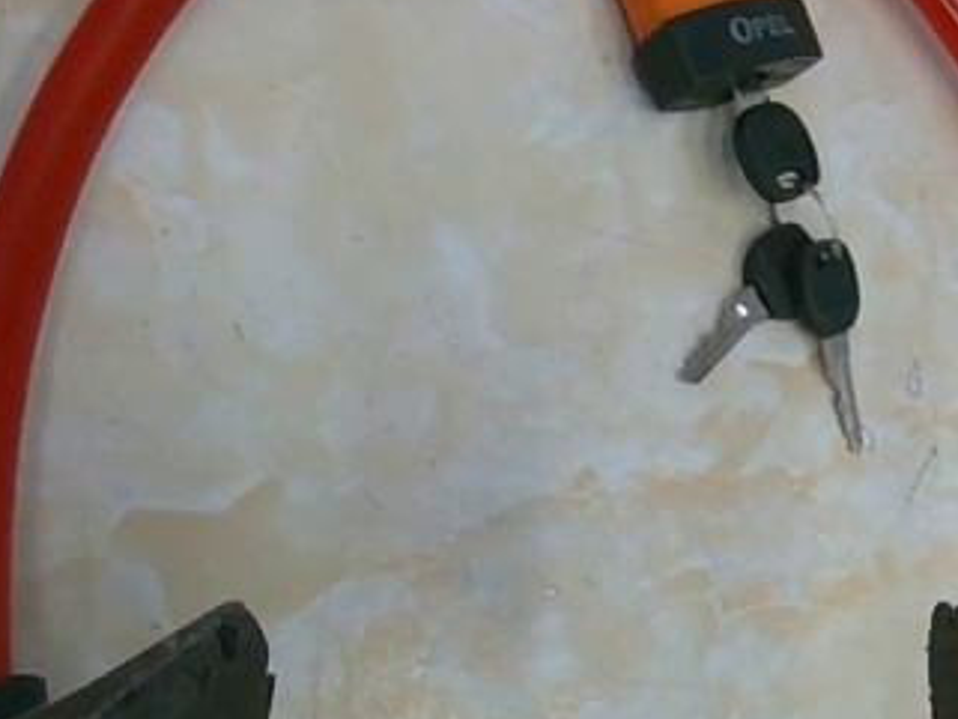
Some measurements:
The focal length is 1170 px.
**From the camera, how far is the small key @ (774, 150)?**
~0.275 meters

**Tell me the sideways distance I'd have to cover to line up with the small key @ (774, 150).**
right 0.040 meters

